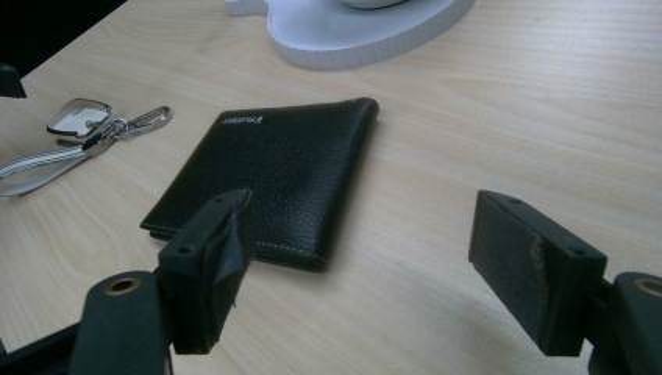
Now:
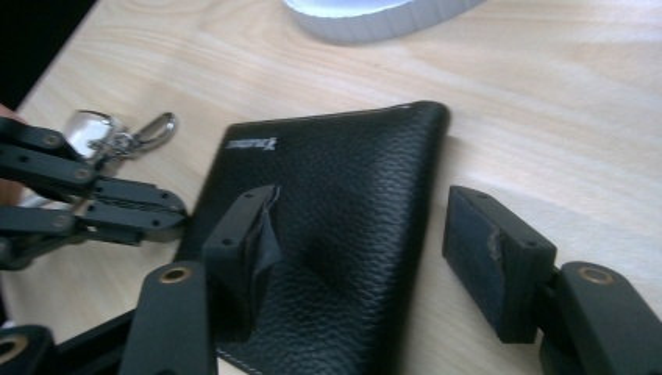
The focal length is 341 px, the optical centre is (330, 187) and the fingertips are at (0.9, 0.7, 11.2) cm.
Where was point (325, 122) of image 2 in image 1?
[296, 109]
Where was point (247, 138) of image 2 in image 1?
[240, 116]
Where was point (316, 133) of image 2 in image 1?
[290, 115]
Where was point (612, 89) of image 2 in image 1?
[465, 101]
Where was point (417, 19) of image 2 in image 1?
[362, 58]
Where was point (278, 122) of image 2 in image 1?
[262, 110]
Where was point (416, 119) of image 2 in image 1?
[356, 108]
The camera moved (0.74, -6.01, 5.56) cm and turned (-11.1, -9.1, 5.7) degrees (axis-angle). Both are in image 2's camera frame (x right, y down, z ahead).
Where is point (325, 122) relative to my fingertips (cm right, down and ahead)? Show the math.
Match in image 1: (296, 109)
Lens distortion: small
Without the rotation = (296, 109) rotated by (11.1, 9.1, -5.7) degrees = (338, 37)
Disparity in y = 37 - 122 = -85 px
Pixels from centre = 37 - 187 = -150 px
Depth = (focal length × move down - pixels from centre × move ahead) / disparity = (341 × (-6.01) - (-150) × 5.56) / (-85) = (-2049.41 - (-834)) / (-85) = -1215.41 / (-85) = 14.3 cm
Right of the camera = (x - centre x) × depth / focal length = (325 - 330) × 14.3 / 341 = -0.2 cm
Down from the camera = (y - centre y) × depth / focal length = (122 - 187) × 14.3 / 341 = -2.7 cm
From the fingertips = (right, down, depth) - fingertips = (-0.2, -2.7, 14.3) - (0.9, 0.7, 11.2) = (-1.1, -3.4, 3.1) cm
Would the fingertips close on that exact spot? no
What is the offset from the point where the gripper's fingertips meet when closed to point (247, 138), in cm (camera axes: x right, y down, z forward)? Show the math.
Match in image 1: (240, 116)
Lens distortion: small
Without the rotation = (240, 116) rotated by (11.1, 9.1, -5.7) degrees = (283, 54)
Disparity in y = 54 - 138 = -84 px
Pixels from centre = 54 - 187 = -133 px
Depth = (focal length × move down - pixels from centre × move ahead) / disparity = (341 × (-6.01) - (-133) × 5.56) / (-84) = (-2049.41 - (-739.48)) / (-84) = -1309.93 / (-84) = 15.6 cm
Right of the camera = (x - centre x) × depth / focal length = (247 - 330) × 15.6 / 341 = -3.8 cm
Down from the camera = (y - centre y) × depth / focal length = (138 - 187) × 15.6 / 341 = -2.2 cm
From the fingertips = (right, down, depth) - fingertips = (-3.8, -2.2, 15.6) - (0.9, 0.7, 11.2) = (-4.7, -2.9, 4.4) cm
Would the fingertips close on that exact spot? no
